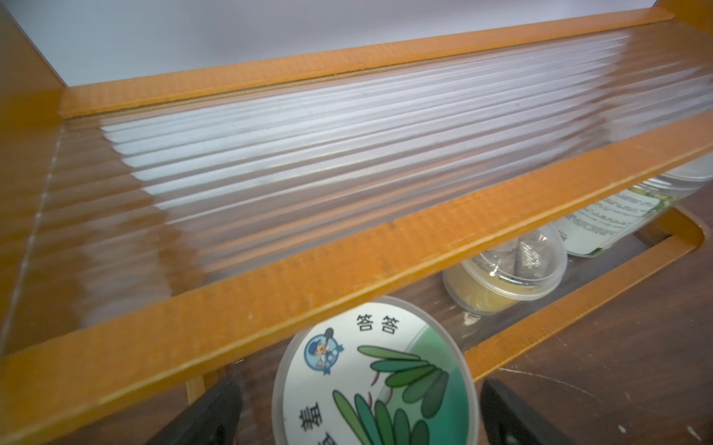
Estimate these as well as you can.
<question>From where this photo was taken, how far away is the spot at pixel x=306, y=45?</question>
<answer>approx. 27.3 cm</answer>
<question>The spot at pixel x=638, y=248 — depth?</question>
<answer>approx. 27.1 cm</answer>
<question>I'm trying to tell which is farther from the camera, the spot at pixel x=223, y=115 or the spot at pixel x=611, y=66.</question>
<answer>the spot at pixel x=611, y=66</answer>
